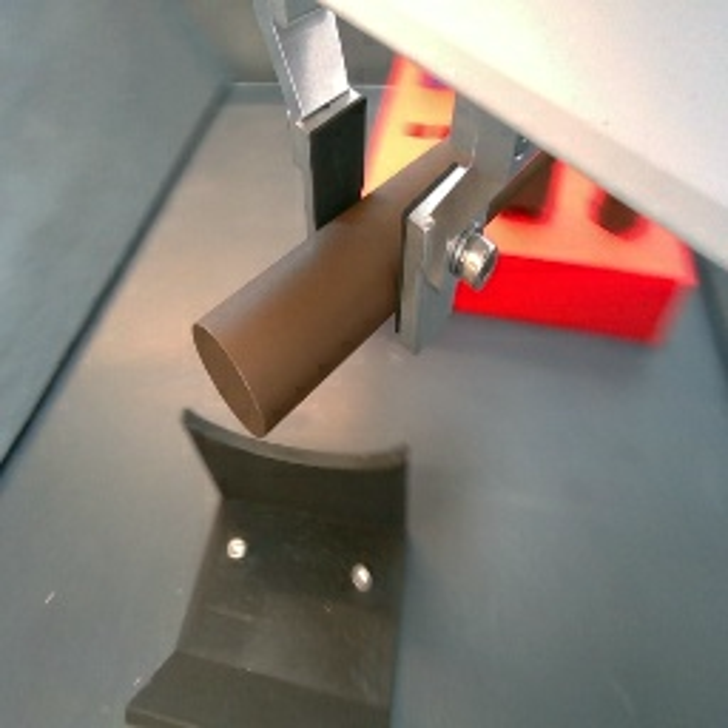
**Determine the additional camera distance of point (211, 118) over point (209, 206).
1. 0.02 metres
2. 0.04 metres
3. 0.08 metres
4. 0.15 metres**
3

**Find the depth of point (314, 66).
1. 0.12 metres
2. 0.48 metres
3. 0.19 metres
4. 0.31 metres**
1

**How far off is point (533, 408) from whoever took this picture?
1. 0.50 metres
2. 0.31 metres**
2

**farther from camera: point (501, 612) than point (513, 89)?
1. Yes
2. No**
1

